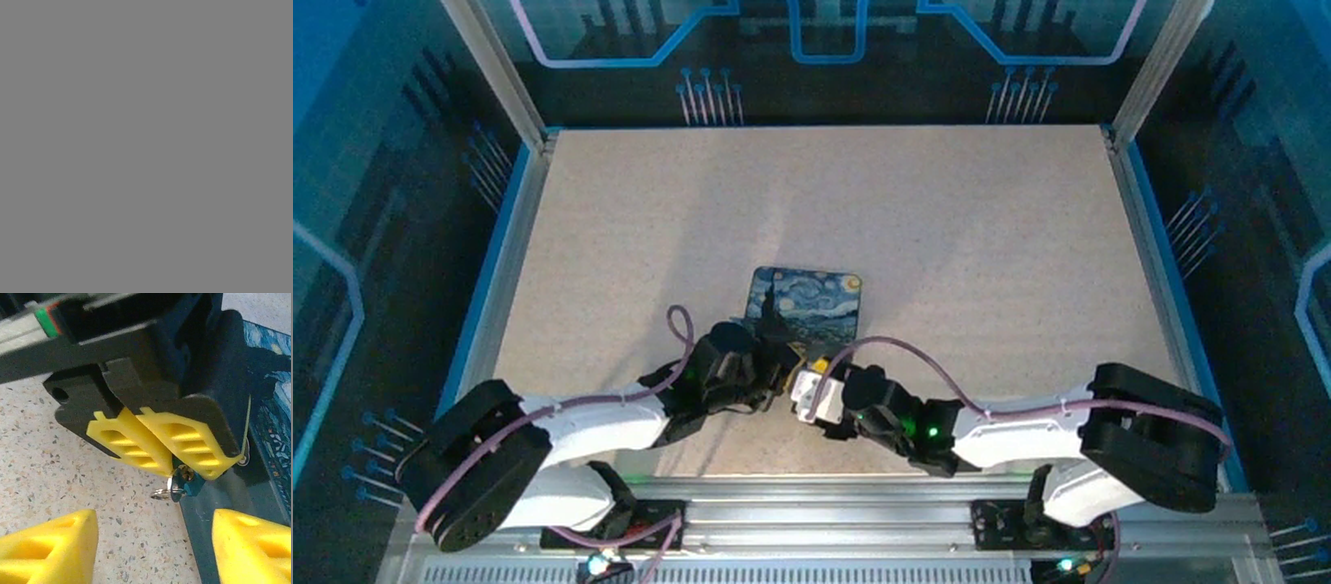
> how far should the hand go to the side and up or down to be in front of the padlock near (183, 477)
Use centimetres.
About 1.2 centimetres to the right and 0.2 centimetres up.
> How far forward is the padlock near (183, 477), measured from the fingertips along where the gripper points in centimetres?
I'd say 2.3 centimetres.
